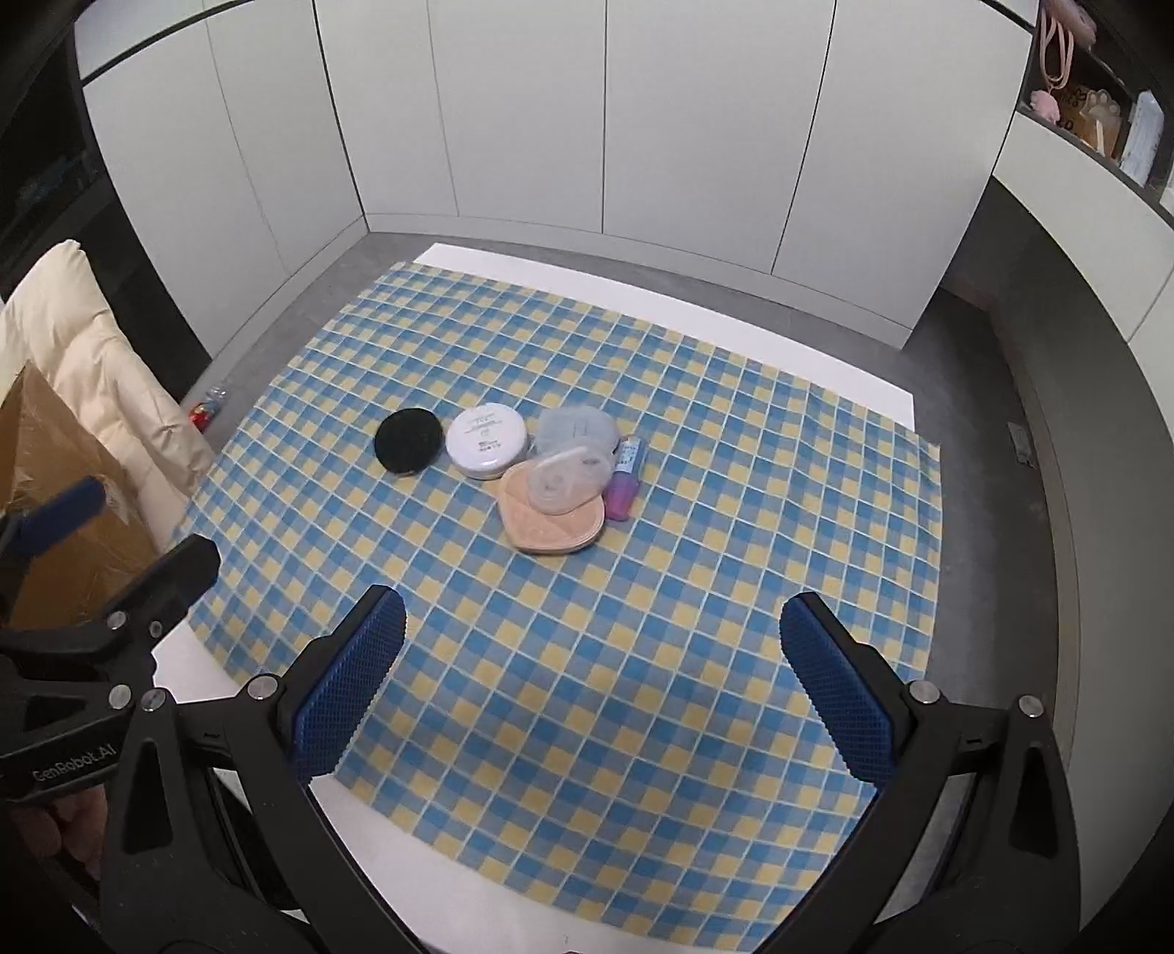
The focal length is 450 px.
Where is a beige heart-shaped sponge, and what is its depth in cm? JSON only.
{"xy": [547, 525], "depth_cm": 26.7}
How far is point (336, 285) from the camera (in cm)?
118.5
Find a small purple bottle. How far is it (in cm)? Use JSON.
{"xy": [624, 489], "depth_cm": 28.1}
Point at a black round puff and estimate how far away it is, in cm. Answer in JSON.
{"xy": [409, 441], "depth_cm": 30.7}
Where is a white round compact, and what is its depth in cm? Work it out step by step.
Position in the image: (486, 442)
Edge pixels: (448, 454), (526, 428)
Size in the image = sqrt((526 - 448)^2 + (454 - 428)^2) = 82 px
Actual size ≈ 5.6 cm
Depth = focal length * actual size / size in the image = 450 * 5.6 / 82 = 30.7 cm
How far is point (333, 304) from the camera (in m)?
1.137
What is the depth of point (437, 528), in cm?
28.2
